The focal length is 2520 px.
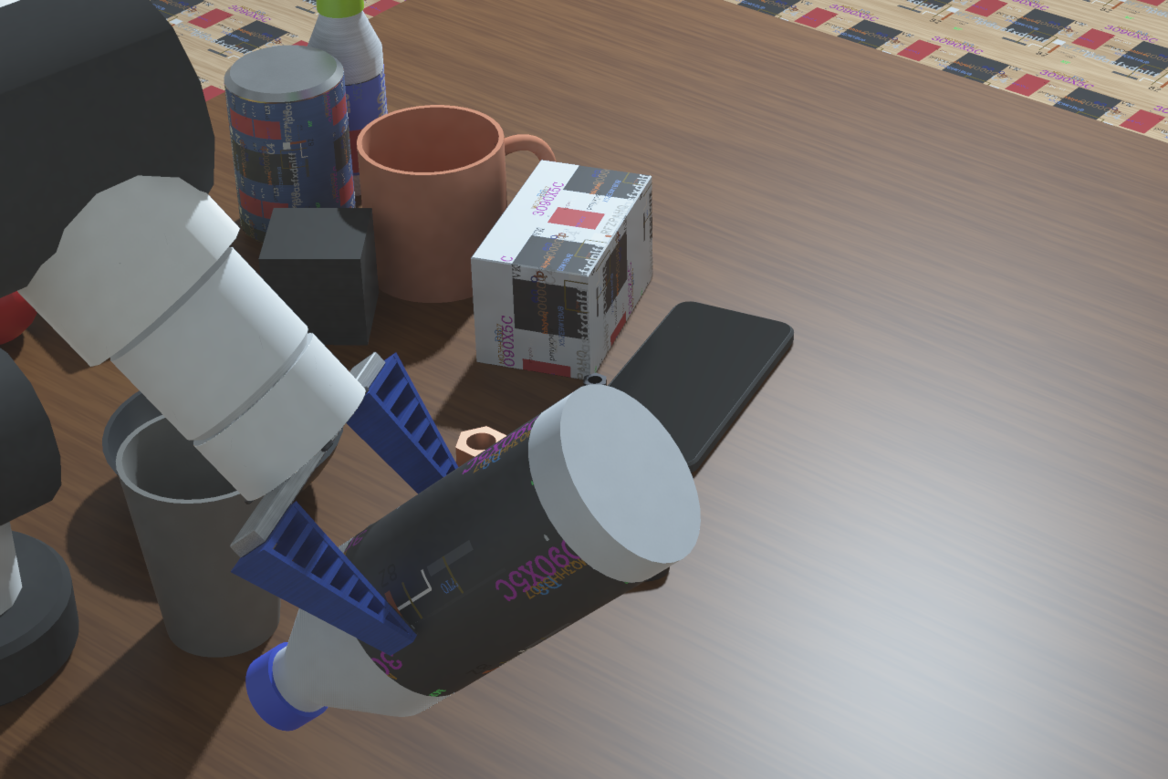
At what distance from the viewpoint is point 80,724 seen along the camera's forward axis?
4.004 feet

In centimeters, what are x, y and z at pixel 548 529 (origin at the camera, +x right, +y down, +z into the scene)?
(-1.1, 4.5, 81.4)

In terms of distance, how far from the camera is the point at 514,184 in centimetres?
165.2

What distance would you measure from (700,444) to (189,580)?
1.016 feet

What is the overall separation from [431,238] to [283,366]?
2.217 ft

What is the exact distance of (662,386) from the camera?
56.57 inches

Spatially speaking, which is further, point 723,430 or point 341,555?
point 723,430

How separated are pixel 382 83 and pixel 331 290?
201 mm

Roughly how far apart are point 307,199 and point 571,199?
18.2 centimetres

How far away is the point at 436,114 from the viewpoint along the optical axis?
155.7 centimetres

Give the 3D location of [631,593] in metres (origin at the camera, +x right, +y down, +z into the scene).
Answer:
(0.025, 0.105, 1.294)

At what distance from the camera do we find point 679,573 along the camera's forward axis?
130.7 cm

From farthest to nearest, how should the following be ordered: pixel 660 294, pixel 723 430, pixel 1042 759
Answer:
pixel 660 294 → pixel 723 430 → pixel 1042 759

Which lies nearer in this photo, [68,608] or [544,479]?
[544,479]

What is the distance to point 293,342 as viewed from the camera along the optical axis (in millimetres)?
842

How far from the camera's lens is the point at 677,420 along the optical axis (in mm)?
1408

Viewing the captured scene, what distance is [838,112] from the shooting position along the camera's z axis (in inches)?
67.90

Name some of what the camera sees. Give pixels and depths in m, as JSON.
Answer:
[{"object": "cube", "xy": [324, 269], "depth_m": 1.467}, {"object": "cup", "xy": [192, 543], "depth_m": 1.208}]
